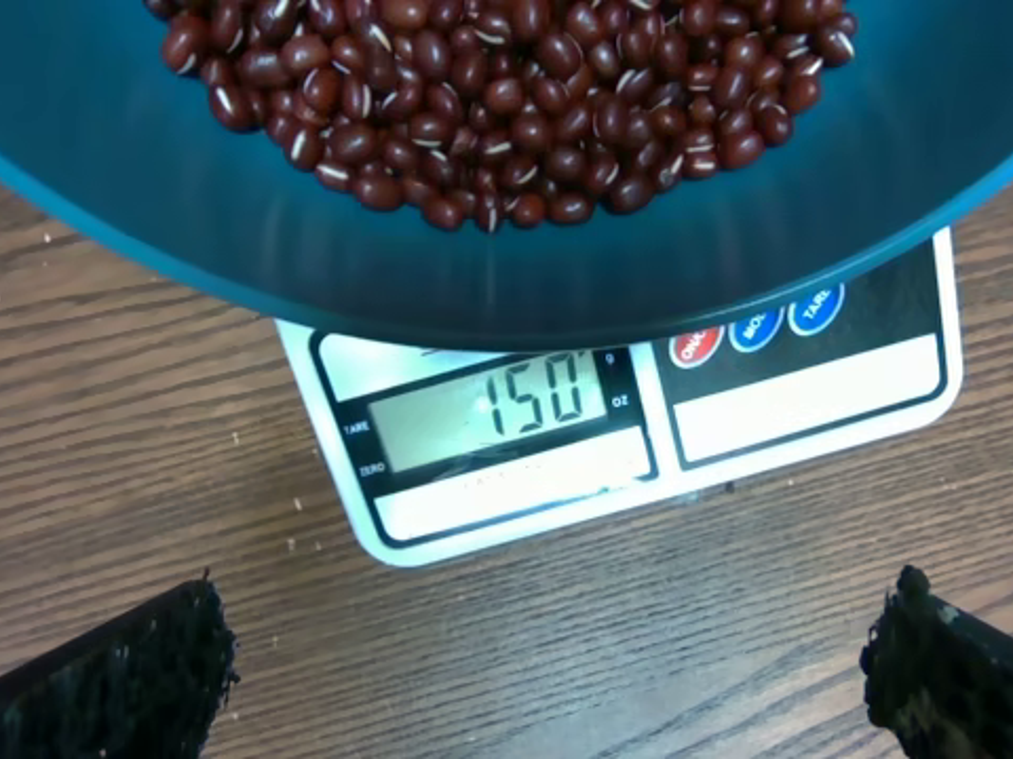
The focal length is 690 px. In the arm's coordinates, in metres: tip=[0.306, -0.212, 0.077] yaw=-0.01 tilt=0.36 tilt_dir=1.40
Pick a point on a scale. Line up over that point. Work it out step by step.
Scale: at (490, 445)
Spot straight below the gripper: (545, 493)
Gap right in the picture ≈ -0.012 m
Gap up in the picture ≈ 0.012 m
Picture right, in the arm's axes = (cos(yaw), sin(yaw)) = (cos(-0.01), sin(-0.01)) = (1.000, -0.010)
Picture up, in the arm's axes = (-sin(yaw), cos(yaw)) = (0.010, 1.000)
Move = gap right · picture right + gap up · picture up = -0.012 · (1.000, -0.010) + 0.012 · (0.010, 1.000) = (-0.012, 0.012) m
Goal = tip + move = (0.306, -0.212) + (-0.012, 0.012) = (0.294, -0.200) m
Distance to move = √((-0.012)² + 0.012²) = 0.017 m
Already lined up (within 0.02 m)? 0.017 < 0.02, so yes
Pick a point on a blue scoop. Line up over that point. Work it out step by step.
Blue scoop: at (36, 76)
Spot straight below the gripper: (545, 493)
Gap right in the picture ≈ -0.063 m
Gap up in the picture ≈ 0.070 m
Picture right, in the arm's axes = (cos(yaw), sin(yaw)) = (cos(-0.01), sin(-0.01)) = (1.000, -0.010)
Picture up, in the arm's axes = (-sin(yaw), cos(yaw)) = (0.010, 1.000)
Move = gap right · picture right + gap up · picture up = -0.063 · (1.000, -0.010) + 0.070 · (0.010, 1.000) = (-0.062, 0.071) m
Goal = tip + move = (0.306, -0.212) + (-0.062, 0.071) = (0.244, -0.141) m
Distance to move = √((-0.062)² + 0.071²) = 0.094 m
Already lined up (within 0.02 m)? 0.094 ≥ 0.02, so no
